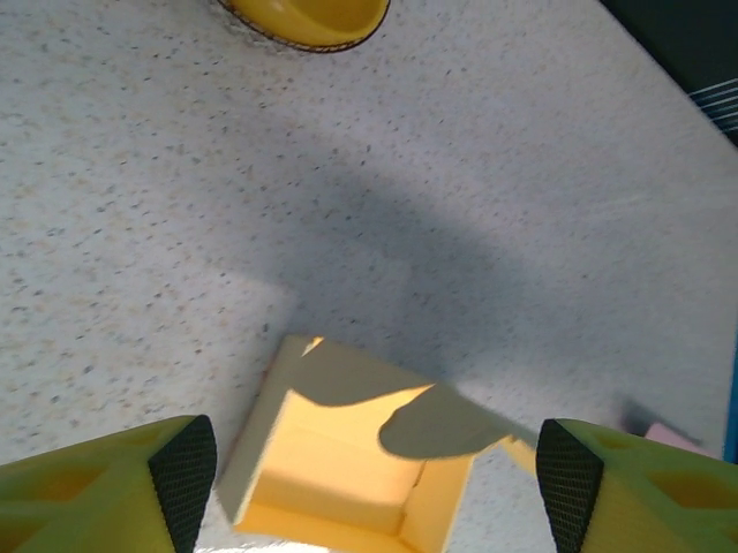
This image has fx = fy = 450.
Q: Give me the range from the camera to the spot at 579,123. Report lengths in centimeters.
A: 44.7 cm
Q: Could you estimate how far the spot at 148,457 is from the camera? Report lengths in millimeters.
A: 70 mm
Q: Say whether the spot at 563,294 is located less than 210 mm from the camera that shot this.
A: no
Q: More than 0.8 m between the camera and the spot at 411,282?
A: no
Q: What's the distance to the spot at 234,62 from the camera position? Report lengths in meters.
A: 0.265 m
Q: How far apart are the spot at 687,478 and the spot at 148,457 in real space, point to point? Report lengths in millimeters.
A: 84 mm
